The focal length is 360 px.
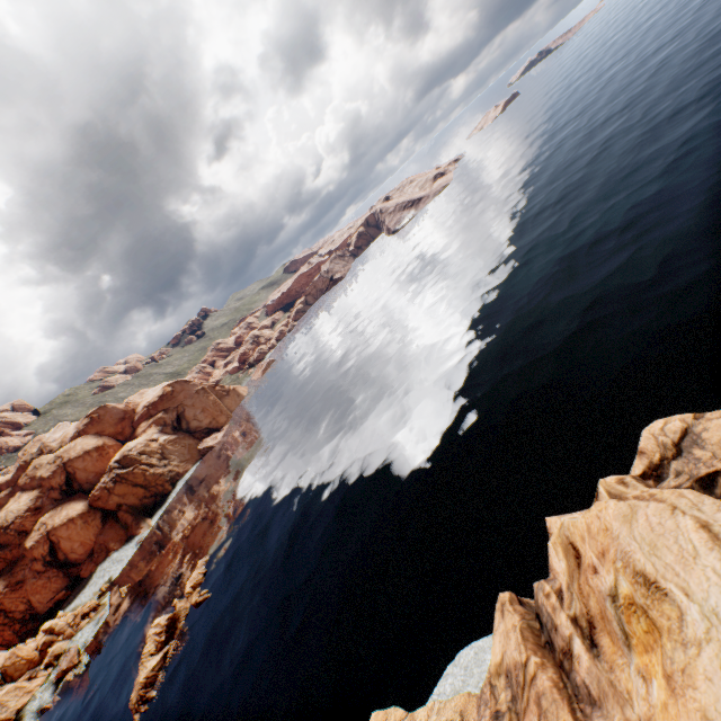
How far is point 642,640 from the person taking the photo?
6273mm

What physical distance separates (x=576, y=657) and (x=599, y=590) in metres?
1.76

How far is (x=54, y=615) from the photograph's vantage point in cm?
7931

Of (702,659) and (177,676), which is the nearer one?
(702,659)

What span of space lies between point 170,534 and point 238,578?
37.0m

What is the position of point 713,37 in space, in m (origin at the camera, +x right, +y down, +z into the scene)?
(59.09, -54.00, 60.31)

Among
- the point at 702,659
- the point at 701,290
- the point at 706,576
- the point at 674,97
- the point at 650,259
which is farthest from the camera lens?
the point at 674,97

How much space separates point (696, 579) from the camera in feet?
18.6

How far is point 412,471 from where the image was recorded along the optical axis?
35.3 metres

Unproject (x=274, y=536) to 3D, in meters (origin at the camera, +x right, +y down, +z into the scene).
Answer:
(-10.59, 21.66, 44.28)

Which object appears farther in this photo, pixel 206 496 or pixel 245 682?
pixel 206 496

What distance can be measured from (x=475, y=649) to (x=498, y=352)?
1066 inches

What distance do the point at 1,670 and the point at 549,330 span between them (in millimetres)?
96069

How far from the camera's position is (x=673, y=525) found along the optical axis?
6.49 m

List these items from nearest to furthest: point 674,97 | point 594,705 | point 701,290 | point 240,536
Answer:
1. point 594,705
2. point 701,290
3. point 240,536
4. point 674,97

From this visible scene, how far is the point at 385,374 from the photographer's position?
55.2m

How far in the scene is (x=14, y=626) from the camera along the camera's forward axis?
79.9m

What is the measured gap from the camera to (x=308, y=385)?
78.2 meters

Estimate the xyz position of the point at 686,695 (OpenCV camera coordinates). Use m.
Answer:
(4.52, 4.64, 5.00)

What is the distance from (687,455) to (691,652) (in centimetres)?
745

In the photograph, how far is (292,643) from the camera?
99.6ft

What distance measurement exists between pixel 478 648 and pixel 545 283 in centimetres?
3705

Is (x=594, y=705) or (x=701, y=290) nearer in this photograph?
(x=594, y=705)
